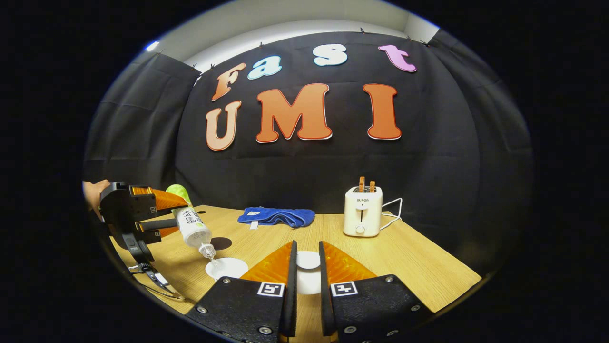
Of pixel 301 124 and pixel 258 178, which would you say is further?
pixel 258 178

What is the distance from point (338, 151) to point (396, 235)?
421 millimetres

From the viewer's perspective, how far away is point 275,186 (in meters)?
0.711

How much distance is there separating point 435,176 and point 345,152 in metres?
0.423

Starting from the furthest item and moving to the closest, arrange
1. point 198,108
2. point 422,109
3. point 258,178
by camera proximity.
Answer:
point 198,108
point 258,178
point 422,109

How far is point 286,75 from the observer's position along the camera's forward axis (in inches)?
25.12

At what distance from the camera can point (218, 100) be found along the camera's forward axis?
0.762 m

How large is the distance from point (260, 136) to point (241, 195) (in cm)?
36.3

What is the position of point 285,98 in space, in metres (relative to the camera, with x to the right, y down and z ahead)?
(-0.097, -0.419, 0.645)

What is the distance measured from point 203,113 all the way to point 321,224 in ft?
3.485

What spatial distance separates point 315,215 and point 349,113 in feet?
1.769

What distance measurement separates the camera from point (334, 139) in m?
0.607

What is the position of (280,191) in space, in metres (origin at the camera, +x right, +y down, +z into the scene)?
(-0.118, 0.090, 0.709)

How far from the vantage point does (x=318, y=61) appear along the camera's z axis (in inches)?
23.11

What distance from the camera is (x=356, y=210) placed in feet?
1.368

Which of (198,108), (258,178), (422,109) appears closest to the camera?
(422,109)

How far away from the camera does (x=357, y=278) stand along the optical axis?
7.7 centimetres

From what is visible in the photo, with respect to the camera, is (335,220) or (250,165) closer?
(335,220)

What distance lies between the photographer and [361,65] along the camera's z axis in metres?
0.524

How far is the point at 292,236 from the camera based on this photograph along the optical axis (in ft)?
1.579

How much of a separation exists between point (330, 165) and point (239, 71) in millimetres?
936

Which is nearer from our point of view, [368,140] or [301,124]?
[368,140]

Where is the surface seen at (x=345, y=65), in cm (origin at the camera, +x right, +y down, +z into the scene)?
(19.4, -61.0, 54.8)
